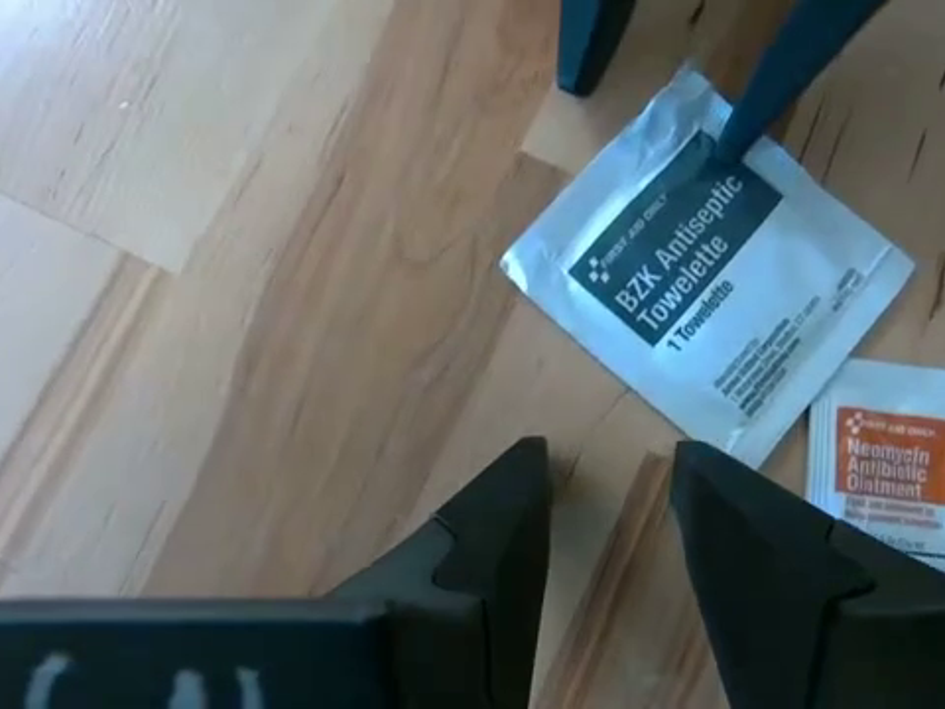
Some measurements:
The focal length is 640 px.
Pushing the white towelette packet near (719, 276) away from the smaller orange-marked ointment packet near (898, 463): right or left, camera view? Left.
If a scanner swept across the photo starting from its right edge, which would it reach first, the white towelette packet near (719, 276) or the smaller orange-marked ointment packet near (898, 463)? The smaller orange-marked ointment packet.
